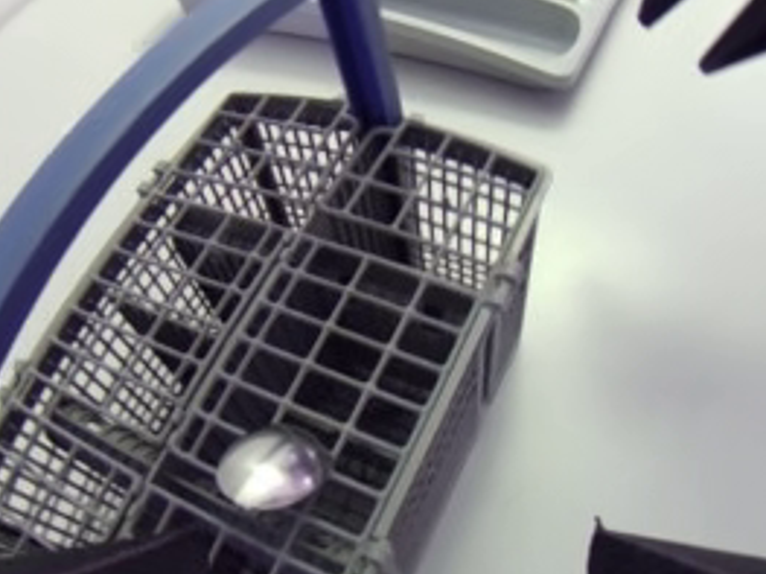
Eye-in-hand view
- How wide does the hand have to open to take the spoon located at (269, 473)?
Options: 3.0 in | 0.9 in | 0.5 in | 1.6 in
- 0.9 in
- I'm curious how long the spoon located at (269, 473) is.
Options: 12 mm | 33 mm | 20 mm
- 33 mm
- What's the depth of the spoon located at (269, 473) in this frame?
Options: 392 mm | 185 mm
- 185 mm
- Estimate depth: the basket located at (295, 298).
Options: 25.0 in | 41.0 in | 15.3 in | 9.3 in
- 9.3 in
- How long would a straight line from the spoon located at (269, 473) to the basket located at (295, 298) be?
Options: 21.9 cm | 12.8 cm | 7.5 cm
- 7.5 cm
